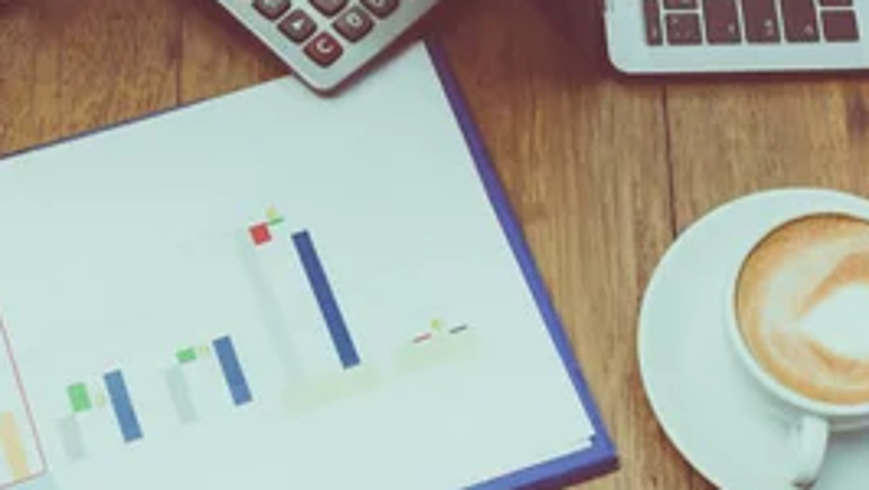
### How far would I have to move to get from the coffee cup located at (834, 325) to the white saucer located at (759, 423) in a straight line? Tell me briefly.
Looks like 64 millimeters.

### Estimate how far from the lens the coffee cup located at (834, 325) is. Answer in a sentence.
Its depth is about 1163 millimeters.

